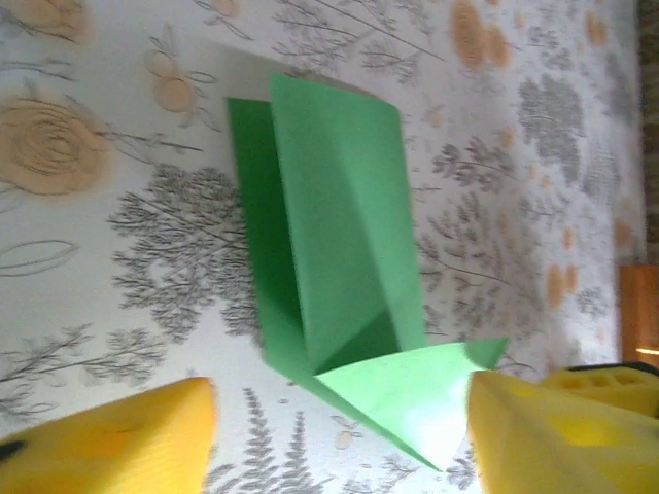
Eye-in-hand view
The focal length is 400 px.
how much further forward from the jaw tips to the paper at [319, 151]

about 8.7 cm

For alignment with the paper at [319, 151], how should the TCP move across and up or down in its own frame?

left by 0.7 cm / up by 3.7 cm

